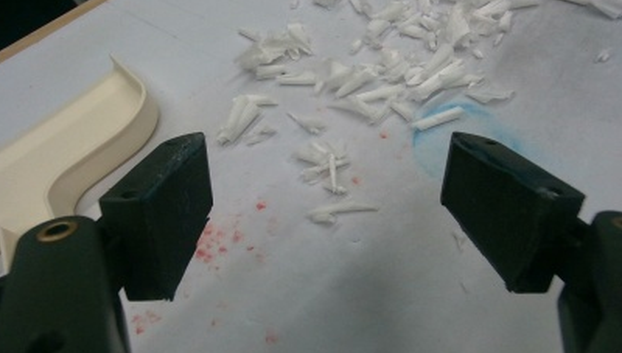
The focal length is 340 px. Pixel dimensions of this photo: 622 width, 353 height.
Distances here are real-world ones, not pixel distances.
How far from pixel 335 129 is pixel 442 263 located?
84 mm

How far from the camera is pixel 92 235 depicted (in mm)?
69

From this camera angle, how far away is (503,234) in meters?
0.084

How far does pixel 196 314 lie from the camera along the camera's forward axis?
13.6 cm

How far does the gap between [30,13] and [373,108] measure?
1742 millimetres

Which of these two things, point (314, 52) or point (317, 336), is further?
point (314, 52)

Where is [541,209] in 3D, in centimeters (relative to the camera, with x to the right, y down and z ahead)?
(5.0, 0.7, 7.2)

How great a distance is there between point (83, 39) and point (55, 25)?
0.402 feet

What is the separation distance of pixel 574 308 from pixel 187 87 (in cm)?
22.8

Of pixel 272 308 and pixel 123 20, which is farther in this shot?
pixel 123 20

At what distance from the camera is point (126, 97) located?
9.18 inches

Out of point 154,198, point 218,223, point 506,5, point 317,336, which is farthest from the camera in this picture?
point 506,5

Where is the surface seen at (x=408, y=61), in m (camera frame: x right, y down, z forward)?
(0.055, -0.066, 0.192)

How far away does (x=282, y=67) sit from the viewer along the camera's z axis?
217 millimetres

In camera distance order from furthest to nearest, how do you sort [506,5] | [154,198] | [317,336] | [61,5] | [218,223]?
[61,5] > [506,5] > [218,223] > [317,336] > [154,198]

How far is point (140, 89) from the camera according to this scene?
21.2cm

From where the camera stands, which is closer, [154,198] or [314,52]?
[154,198]

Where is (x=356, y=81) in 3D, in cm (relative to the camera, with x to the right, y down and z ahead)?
(2.6, -5.4, 19.1)

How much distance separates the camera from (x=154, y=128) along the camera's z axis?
0.681 feet

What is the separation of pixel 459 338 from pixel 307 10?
23.2 centimetres

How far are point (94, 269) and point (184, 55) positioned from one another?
0.751 ft

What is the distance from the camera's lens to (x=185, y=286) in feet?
0.472

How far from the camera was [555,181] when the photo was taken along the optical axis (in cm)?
7.7
